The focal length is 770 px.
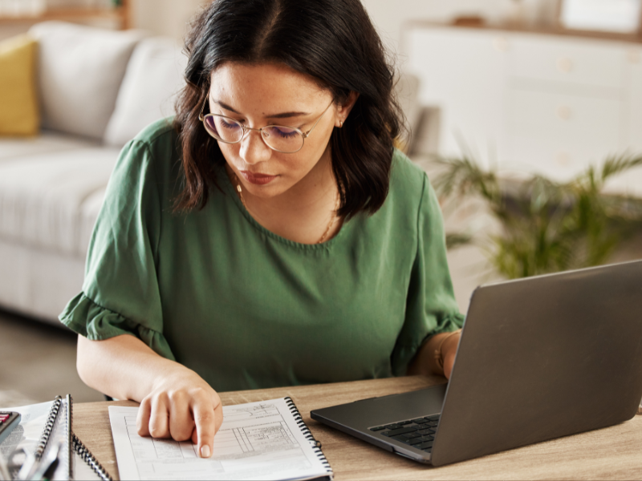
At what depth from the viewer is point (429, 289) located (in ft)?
4.06

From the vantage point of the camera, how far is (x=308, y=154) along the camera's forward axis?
40.6 inches

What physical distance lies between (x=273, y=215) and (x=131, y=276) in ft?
0.78

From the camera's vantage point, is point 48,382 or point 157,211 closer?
point 157,211

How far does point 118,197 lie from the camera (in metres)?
1.10

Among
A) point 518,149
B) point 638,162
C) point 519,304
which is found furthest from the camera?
point 518,149

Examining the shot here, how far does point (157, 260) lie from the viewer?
3.66ft

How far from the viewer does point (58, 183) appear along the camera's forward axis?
2.73 meters

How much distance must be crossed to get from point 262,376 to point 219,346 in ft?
0.28

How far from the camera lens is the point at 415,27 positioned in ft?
15.9

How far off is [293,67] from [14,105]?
2.80 metres

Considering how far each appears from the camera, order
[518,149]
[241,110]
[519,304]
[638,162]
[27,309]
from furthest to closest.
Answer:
[518,149]
[27,309]
[638,162]
[241,110]
[519,304]

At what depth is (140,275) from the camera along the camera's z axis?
1075 mm

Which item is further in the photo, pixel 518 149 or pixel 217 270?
pixel 518 149

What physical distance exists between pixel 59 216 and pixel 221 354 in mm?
1691

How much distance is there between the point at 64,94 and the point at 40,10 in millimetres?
1539

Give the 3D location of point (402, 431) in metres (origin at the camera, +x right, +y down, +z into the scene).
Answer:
(0.09, 0.22, 0.90)

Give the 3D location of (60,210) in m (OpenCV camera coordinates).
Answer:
(-0.89, -0.10, 2.64)

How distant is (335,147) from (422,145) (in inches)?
73.5

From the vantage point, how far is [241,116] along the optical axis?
97 cm

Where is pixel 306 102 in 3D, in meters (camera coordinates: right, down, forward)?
(-0.02, -0.18, 0.98)

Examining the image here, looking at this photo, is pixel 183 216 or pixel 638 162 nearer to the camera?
pixel 183 216

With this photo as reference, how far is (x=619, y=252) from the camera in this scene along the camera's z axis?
3.89 metres
